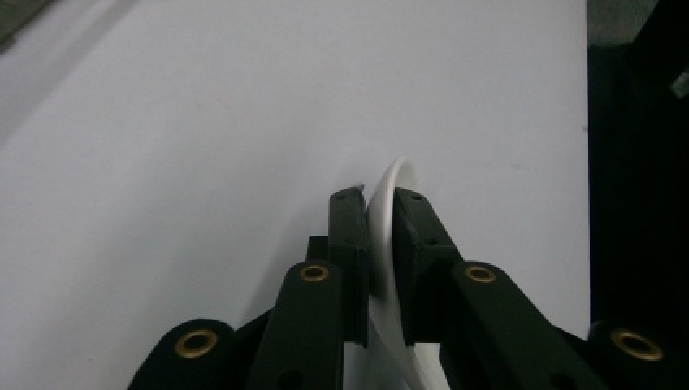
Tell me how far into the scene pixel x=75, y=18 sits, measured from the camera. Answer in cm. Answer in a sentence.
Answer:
Pixel x=75, y=18 is at a depth of 16.7 cm.
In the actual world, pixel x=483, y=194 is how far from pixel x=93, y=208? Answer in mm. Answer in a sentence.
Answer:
From pixel x=483, y=194 to pixel x=93, y=208 it is 149 mm.
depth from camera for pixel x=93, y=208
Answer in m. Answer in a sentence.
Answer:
Relative to the camera, pixel x=93, y=208 sits at a depth of 0.127 m.
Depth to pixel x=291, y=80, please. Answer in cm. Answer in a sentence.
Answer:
The range from the camera to pixel x=291, y=80 is 16.1 cm.
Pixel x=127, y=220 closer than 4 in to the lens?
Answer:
No
